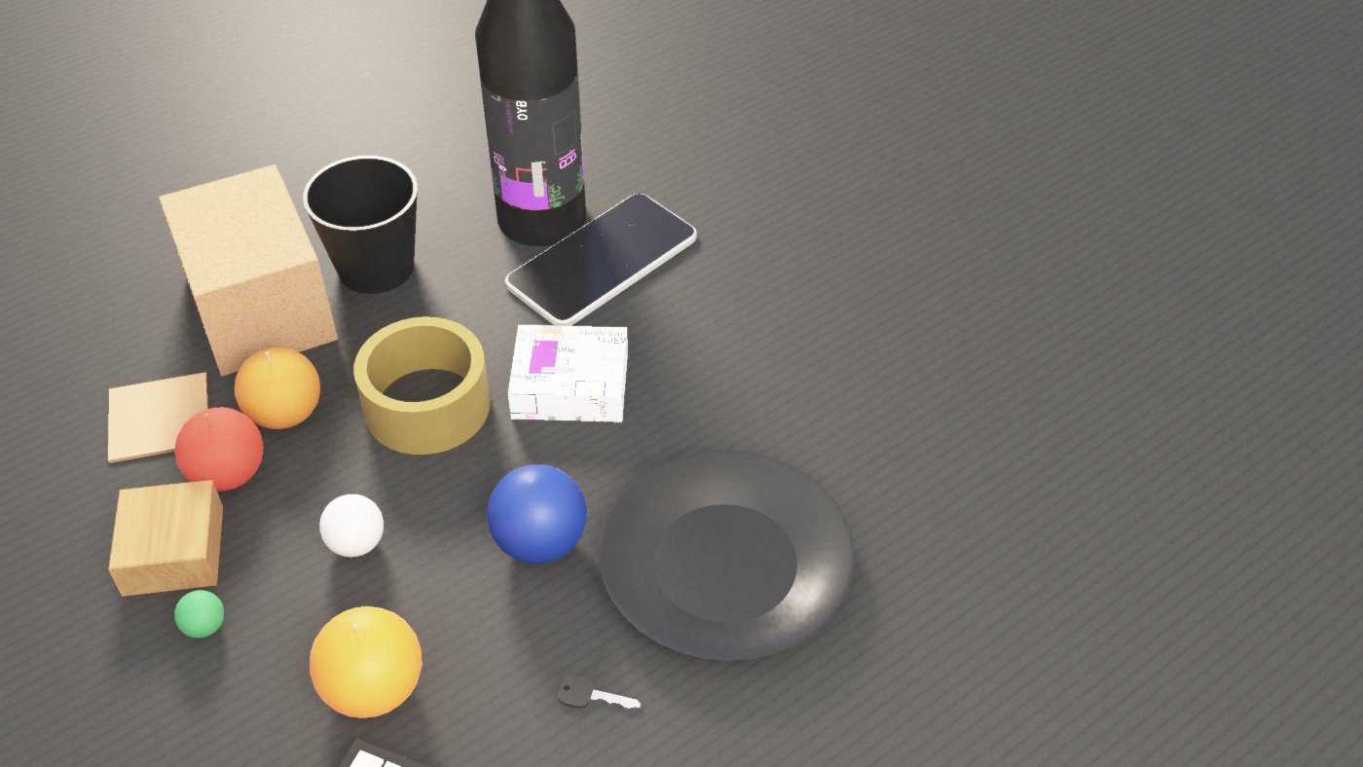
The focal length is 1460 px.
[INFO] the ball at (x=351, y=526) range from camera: 0.978 m
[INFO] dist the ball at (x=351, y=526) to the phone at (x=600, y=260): 0.331 m
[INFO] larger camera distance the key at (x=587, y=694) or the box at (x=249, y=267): the box
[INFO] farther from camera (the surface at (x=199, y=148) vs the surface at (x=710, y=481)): the surface at (x=199, y=148)
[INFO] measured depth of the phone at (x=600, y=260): 1.195 m
